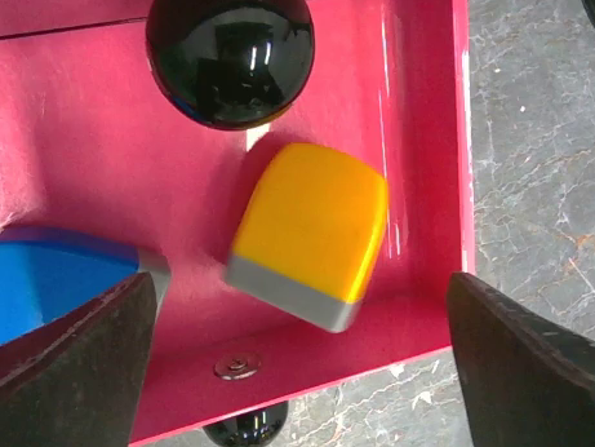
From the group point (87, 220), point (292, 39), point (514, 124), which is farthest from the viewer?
point (514, 124)

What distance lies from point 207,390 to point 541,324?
4.37 inches

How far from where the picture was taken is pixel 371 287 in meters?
0.213

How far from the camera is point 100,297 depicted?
0.124 meters

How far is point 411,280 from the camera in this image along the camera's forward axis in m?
0.216

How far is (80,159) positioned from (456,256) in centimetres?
12.7

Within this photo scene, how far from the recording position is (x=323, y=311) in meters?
0.181

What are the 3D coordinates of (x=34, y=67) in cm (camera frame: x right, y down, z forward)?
(-7.6, -4.5, 16.0)

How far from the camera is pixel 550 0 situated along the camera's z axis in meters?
0.299

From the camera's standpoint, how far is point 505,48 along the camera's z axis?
0.962 ft

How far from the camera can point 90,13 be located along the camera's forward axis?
107 millimetres

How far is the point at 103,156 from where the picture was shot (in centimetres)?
17.4

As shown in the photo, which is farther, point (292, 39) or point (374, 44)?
point (374, 44)

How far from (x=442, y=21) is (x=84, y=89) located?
0.365 feet

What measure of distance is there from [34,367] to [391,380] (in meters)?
0.234

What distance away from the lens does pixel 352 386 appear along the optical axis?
288 mm

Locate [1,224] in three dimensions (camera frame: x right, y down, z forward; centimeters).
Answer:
(-8.9, 0.0, 16.9)

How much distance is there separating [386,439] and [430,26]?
0.707 ft

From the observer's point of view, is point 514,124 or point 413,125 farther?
point 514,124

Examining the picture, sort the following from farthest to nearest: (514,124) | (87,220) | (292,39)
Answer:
(514,124), (87,220), (292,39)

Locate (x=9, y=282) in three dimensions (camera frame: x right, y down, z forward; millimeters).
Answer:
(-80, 16, 157)

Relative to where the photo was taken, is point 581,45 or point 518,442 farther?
point 581,45

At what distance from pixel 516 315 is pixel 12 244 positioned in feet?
0.439
